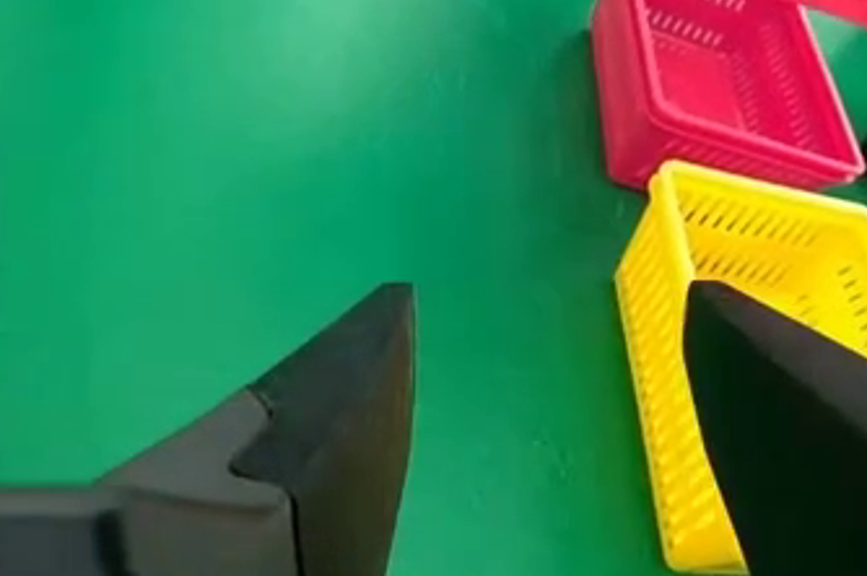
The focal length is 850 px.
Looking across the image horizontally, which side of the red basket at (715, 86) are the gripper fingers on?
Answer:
left
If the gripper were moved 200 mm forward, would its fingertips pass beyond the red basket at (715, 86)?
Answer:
no
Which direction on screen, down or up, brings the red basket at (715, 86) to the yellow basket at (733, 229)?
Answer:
down
